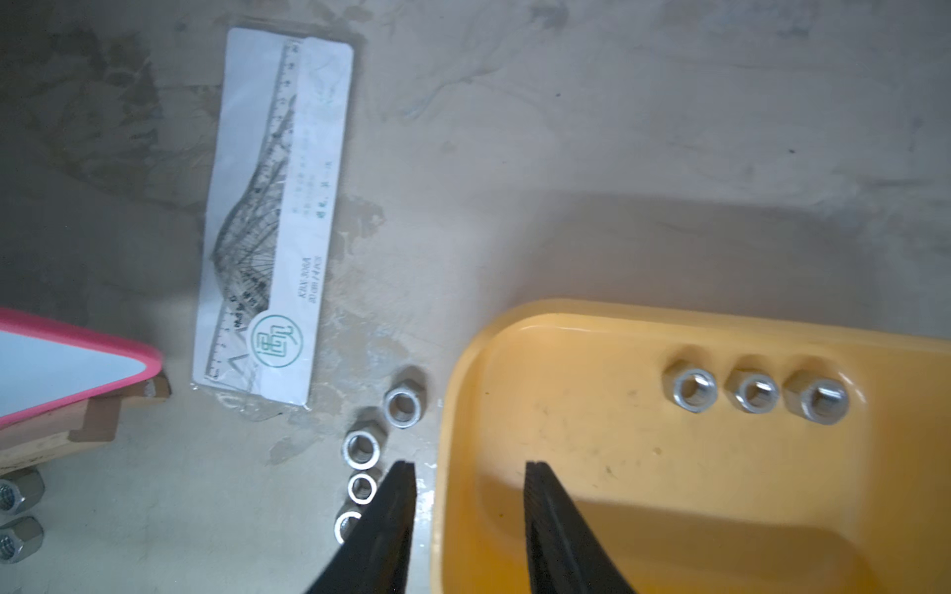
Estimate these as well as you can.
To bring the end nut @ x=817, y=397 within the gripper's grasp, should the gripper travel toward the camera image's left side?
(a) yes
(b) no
(b) no
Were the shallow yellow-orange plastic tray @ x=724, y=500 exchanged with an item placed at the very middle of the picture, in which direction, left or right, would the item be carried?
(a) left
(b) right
(b) right
